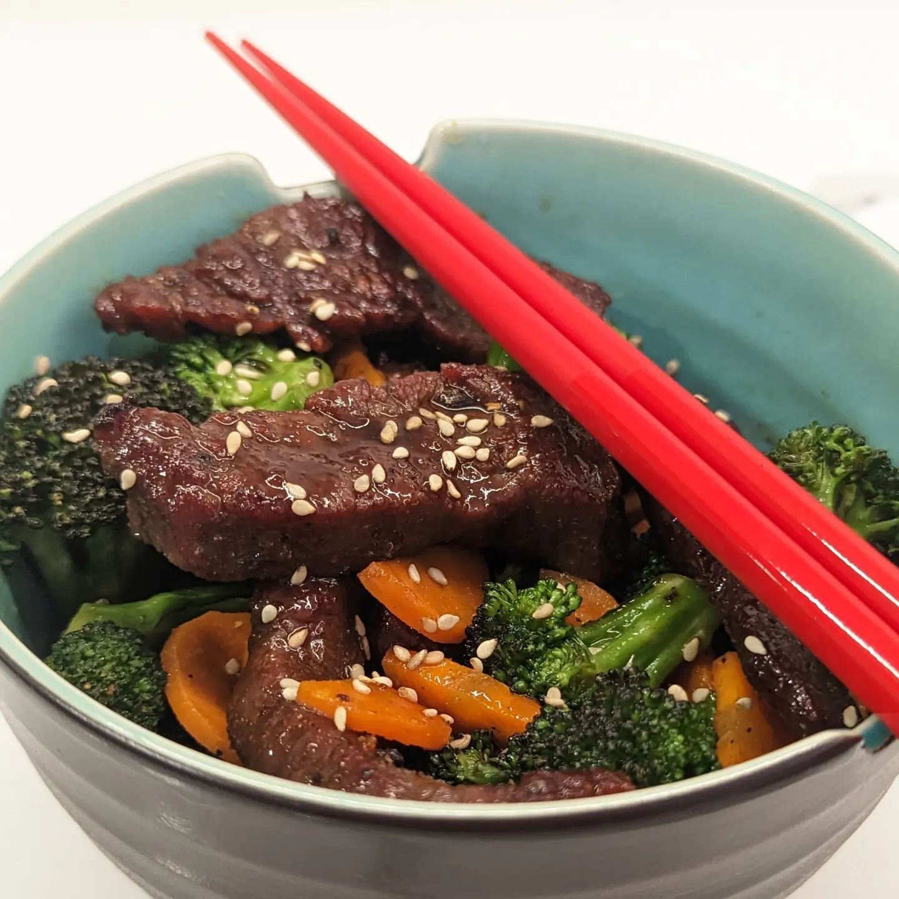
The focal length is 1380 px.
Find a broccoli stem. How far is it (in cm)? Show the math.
Position in the image: (652, 628)
Edges: (590, 661), (709, 602)
Size in pixels = sqrt((709 - 590)**2 + (661 - 602)**2) = 133 px
Real size ~ 2.0 cm
Distance from the camera = focal length * real size / size in pixels = 1380 * 2.0 / 133 = 20.8 cm
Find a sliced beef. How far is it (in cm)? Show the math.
Position in the image: (371, 479)
Edges: (108, 472), (616, 476)
Size in pixels = sqrt((616 - 108)**2 + (476 - 472)**2) = 508 px
Real size ~ 7.7 cm
Distance from the camera = focal length * real size / size in pixels = 1380 * 7.7 / 508 = 20.9 cm
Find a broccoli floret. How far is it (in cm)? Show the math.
Position in the image: (590, 643)
Edges: (467, 643), (719, 621)
Size in pixels = sqrt((719 - 467)**2 + (643 - 621)**2) = 253 px
Real size ~ 3.7 cm
Distance from the camera = focal length * real size / size in pixels = 1380 * 3.7 / 253 = 20.2 cm
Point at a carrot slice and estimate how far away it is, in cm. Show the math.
Position in the image: (376, 711)
Edges: (298, 686), (449, 736)
Size in pixels = sqrt((449 - 298)**2 + (736 - 686)**2) = 159 px
Real size ~ 2.3 cm
Distance from the camera = focal length * real size / size in pixels = 1380 * 2.3 / 159 = 20.0 cm
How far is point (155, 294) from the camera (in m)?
0.233
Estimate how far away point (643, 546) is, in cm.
22.5
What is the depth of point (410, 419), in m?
0.218
